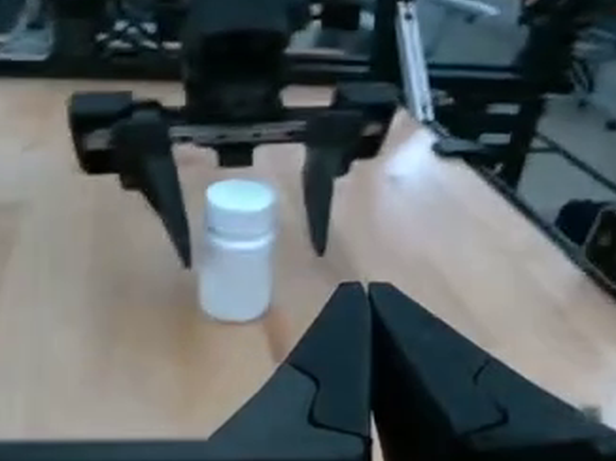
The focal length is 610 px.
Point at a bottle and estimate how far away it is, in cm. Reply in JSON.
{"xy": [242, 201], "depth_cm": 32.4}
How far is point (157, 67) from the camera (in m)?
0.69
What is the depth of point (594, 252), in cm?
42.5
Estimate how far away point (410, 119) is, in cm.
69.5
